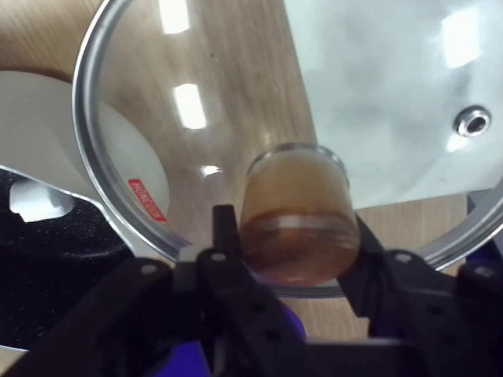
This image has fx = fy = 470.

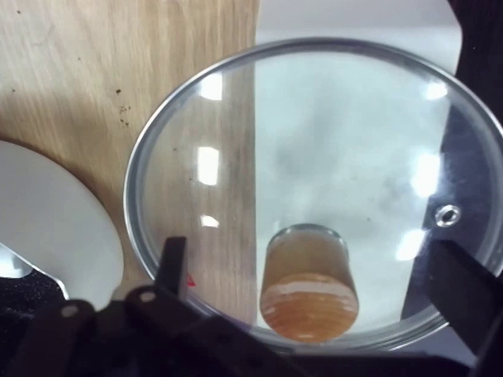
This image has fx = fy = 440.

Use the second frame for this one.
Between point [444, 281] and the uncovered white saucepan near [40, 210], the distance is 200 millimetres.
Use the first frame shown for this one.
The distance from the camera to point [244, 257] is 144 millimetres.
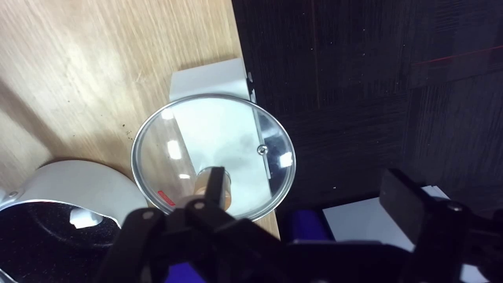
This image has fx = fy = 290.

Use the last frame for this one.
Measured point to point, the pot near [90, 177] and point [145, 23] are 189 millimetres apart.
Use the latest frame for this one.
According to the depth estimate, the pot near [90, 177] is 343 millimetres from the camera.
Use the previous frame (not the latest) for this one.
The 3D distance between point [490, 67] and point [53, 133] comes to 882 millimetres.
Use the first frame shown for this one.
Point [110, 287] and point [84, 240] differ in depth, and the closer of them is point [110, 287].
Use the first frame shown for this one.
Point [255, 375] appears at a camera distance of 80 millimetres.
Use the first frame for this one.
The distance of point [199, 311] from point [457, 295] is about 61 millimetres.
